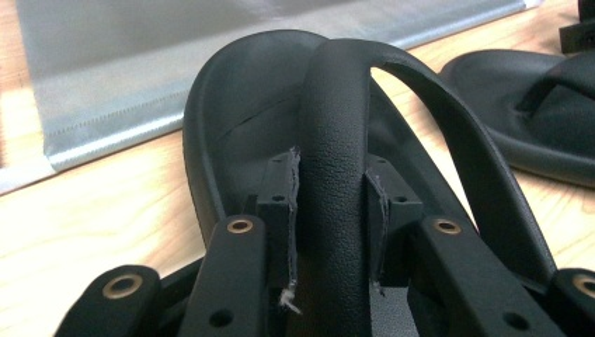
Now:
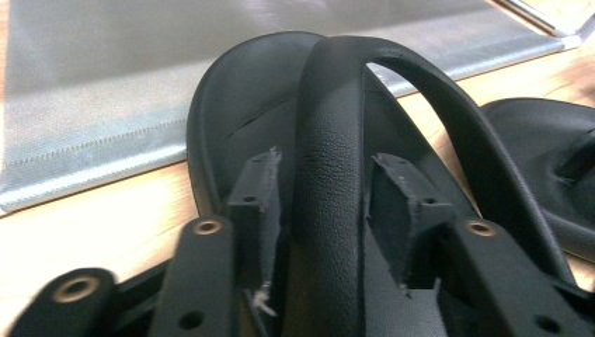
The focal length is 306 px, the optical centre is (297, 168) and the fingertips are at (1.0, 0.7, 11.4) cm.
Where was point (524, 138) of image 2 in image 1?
[489, 83]
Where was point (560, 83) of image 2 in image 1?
[523, 38]
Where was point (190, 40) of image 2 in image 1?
[188, 21]
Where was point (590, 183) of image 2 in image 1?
[543, 115]
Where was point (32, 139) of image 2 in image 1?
[65, 113]
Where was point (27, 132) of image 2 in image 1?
[59, 108]
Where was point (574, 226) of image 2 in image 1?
[531, 148]
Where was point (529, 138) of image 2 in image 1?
[493, 83]
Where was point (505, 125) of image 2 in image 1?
[473, 73]
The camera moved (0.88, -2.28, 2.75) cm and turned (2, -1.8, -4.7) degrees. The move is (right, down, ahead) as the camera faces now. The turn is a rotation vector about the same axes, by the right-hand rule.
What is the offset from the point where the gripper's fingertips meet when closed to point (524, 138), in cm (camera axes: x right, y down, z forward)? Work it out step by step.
In image 1: (489, 83)
Lens distortion: small
Without the rotation = (489, 83) rotated by (-2, 1.8, 4.7) degrees = (507, 109)
Parallax in y = 109 - 138 = -29 px
Pixels from centre = 109 - 168 = -59 px
Depth = (focal length * move down - pixels from centre * move ahead) / parallax = (306 * (-2.28) - (-59) * 2.75) / (-29) = (-697.68 - (-162.25)) / (-29) = -535.43 / (-29) = 18.5 cm
Right of the camera ~ 13.9 cm
Down from the camera ~ -1.9 cm
Offset = (right, down, depth) - fingertips = (13.9, -1.9, 18.5) - (1.0, 0.7, 11.4) = (12.9, -2.6, 7.1) cm
Is that point where the fingertips would close? no
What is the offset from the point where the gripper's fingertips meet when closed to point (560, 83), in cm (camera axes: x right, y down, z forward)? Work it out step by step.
In image 1: (523, 38)
Lens distortion: small
Without the rotation = (523, 38) rotated by (-2, 1.8, 4.7) degrees = (545, 67)
Parallax in y = 67 - 83 = -16 px
Pixels from centre = 67 - 168 = -101 px
Depth = (focal length * move down - pixels from centre * move ahead) / parallax = (306 * (-2.28) - (-101) * 2.75) / (-16) = (-697.68 - (-277.75)) / (-16) = -419.93 / (-16) = 26.2 cm
Right of the camera ~ 22.8 cm
Down from the camera ~ -7.4 cm
Offset = (right, down, depth) - fingertips = (22.8, -7.4, 26.2) - (1.0, 0.7, 11.4) = (21.8, -8.1, 14.8) cm
Is that point where the fingertips would close? no
